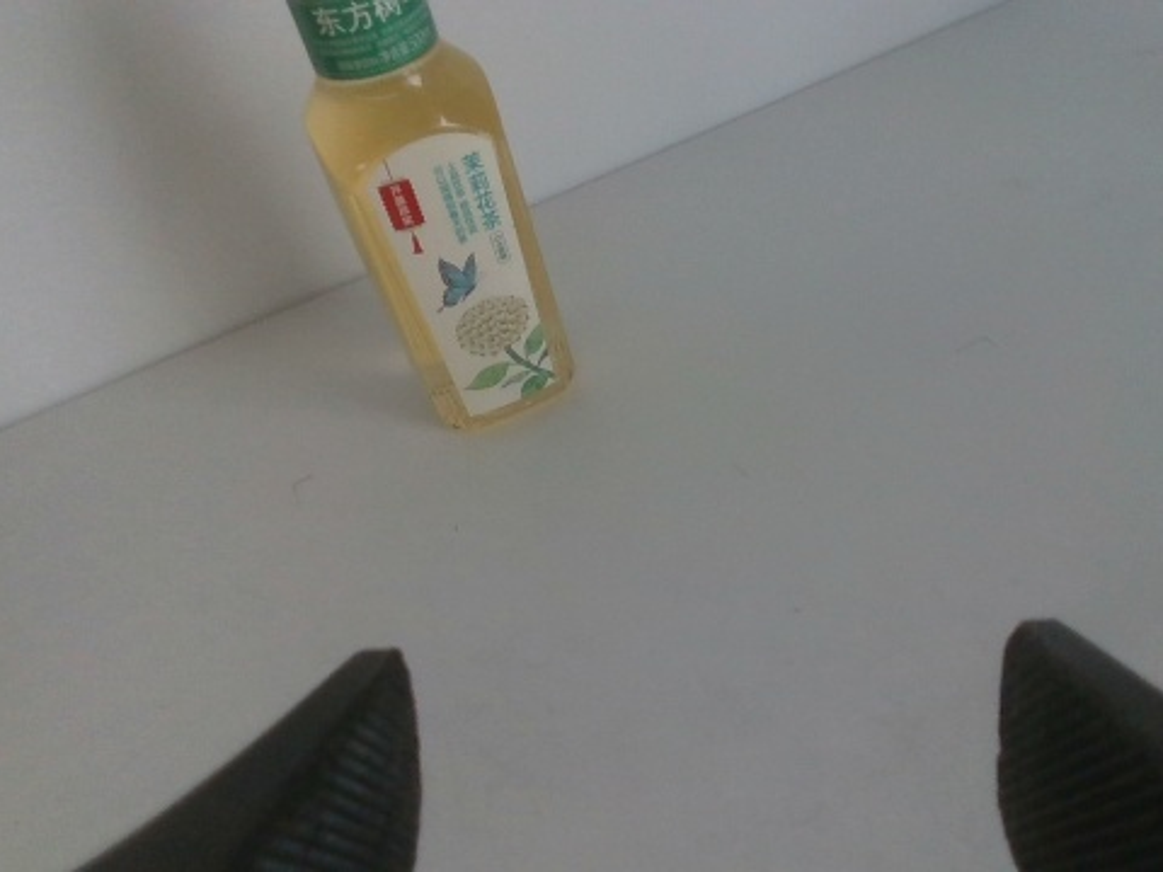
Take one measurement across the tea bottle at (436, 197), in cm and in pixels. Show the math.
Actual size ≈ 6.1 cm
Endpoints: (347, 225), (516, 174)
Size in pixels = √((516 − 347)² + (225 − 174)²) = 177 px
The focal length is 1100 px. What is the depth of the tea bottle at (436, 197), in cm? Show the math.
Distance from the camera = focal length × actual size ÷ size in pixels = 1100 × 6.1 ÷ 177 = 37.9 cm
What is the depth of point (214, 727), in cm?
36.6
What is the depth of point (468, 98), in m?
0.364
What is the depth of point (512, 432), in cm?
44.7
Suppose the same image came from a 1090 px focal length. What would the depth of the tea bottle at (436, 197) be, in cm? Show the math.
Distance from the camera = focal length × actual size ÷ size in pixels = 1090 × 6.1 ÷ 177 = 37.6 cm
